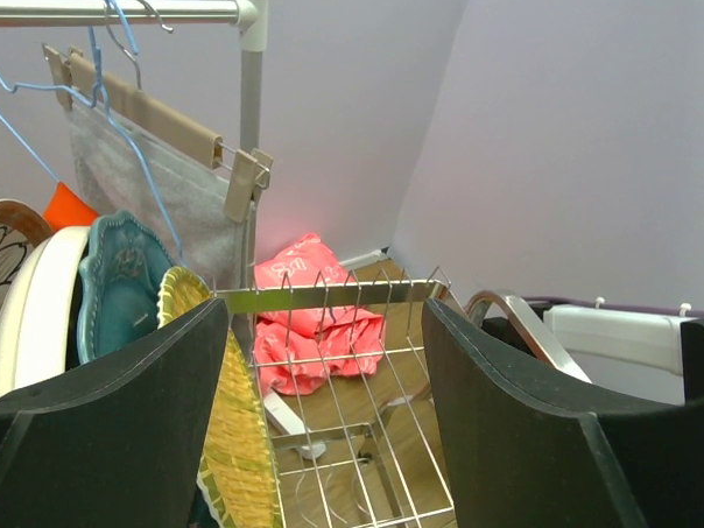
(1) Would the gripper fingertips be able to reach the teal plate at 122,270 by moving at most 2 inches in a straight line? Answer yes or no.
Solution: No
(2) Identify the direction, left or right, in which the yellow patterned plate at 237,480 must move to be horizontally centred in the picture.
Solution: Right
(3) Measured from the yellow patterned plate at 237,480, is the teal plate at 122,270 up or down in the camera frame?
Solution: Up
